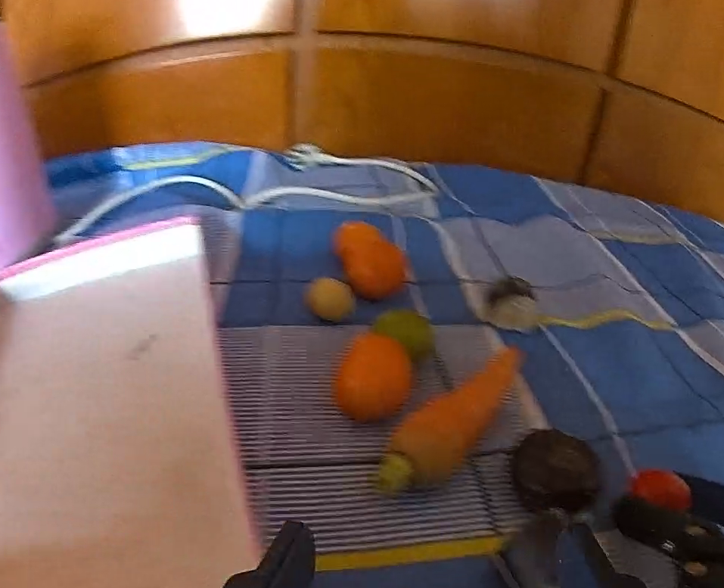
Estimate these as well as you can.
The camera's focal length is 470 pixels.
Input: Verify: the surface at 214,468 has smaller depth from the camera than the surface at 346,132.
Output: yes
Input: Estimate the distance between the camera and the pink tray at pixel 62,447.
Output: about 18.6cm
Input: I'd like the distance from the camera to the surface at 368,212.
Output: about 41.0cm
